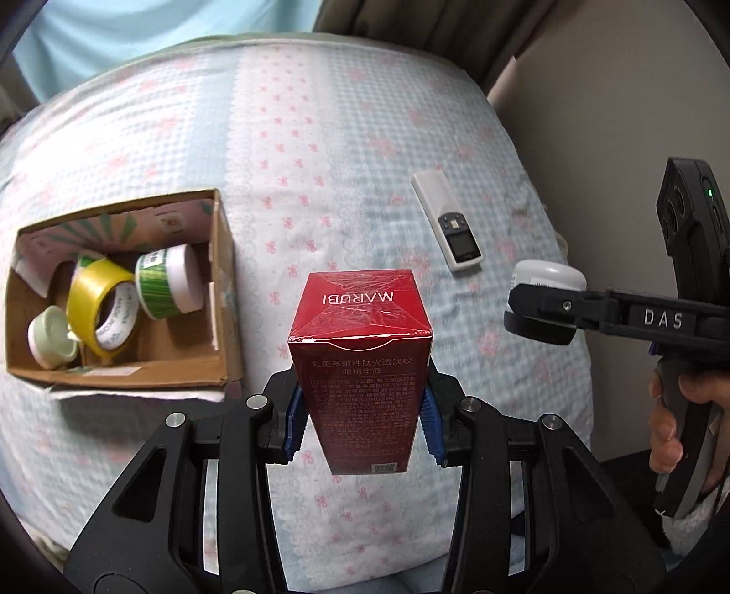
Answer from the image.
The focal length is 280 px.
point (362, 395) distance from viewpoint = 3.6 in
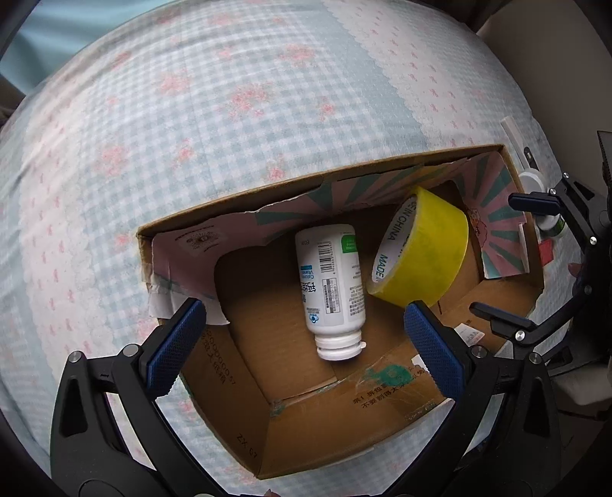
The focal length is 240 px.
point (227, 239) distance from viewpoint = 6.2 in
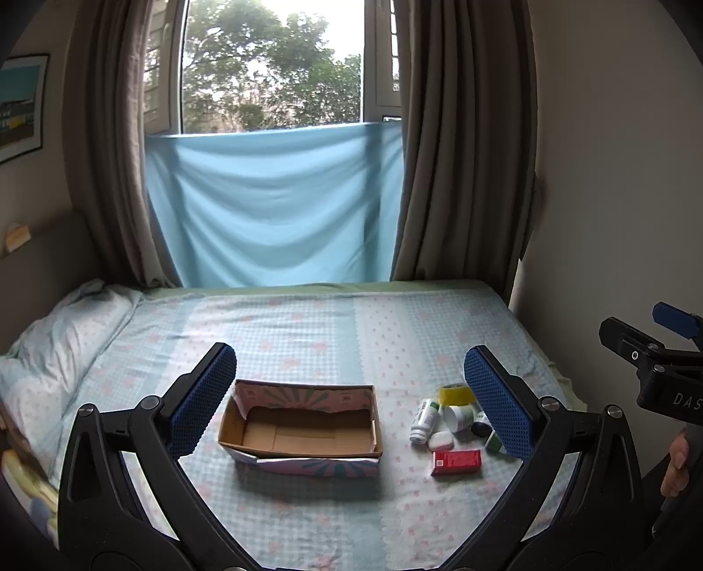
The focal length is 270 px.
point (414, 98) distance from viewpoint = 31.3 in
